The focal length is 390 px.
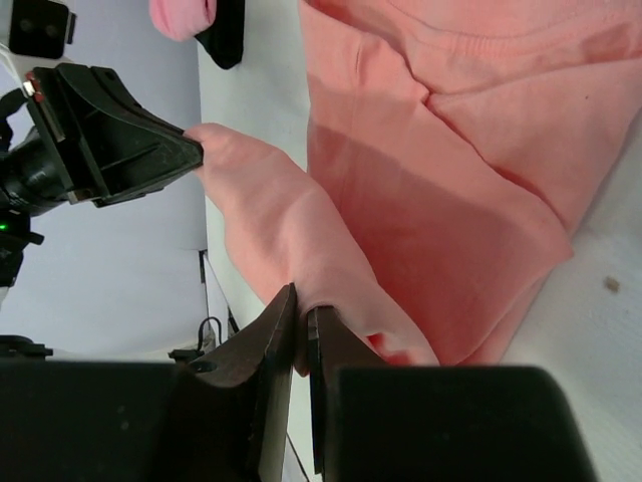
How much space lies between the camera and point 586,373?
0.168 m

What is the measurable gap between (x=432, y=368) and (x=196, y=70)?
0.815 meters

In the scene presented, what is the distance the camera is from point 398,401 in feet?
0.109

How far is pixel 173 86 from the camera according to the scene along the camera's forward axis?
0.730 m

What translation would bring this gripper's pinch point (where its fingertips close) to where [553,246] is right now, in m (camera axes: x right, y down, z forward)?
(0.102, -0.017, 0.012)

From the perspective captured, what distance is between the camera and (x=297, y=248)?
154 mm

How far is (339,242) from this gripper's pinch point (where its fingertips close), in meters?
0.023

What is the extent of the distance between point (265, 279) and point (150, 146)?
0.173m

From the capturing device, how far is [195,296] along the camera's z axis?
3.380ft

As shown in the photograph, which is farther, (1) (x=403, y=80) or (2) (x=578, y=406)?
(1) (x=403, y=80)

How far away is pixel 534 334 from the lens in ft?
0.617

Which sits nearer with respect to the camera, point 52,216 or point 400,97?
point 400,97

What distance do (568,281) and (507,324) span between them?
0.124 feet

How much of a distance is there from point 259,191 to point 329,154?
0.125 metres

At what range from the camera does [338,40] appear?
0.844 feet

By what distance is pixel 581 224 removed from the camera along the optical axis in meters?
0.160

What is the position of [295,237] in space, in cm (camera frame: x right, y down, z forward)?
(-1.1, -0.4, 16.1)

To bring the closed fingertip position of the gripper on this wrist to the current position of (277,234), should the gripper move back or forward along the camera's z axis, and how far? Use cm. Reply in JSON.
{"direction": "forward", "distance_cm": 2.2}

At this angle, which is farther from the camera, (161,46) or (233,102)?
(161,46)

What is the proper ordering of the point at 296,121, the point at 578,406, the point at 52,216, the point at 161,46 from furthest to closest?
the point at 52,216
the point at 161,46
the point at 296,121
the point at 578,406

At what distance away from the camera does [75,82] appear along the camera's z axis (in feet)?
0.898

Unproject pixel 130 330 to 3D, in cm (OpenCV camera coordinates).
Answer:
(-48.3, 21.3, 99.1)

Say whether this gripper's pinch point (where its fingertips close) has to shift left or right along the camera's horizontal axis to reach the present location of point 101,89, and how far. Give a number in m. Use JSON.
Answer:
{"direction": "left", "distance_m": 0.156}

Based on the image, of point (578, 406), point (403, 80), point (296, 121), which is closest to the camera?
point (578, 406)

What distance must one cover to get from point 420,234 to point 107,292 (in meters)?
0.875

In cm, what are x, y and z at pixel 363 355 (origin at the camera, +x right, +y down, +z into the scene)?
(0.9, 2.3, 8.2)

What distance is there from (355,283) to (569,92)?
113mm
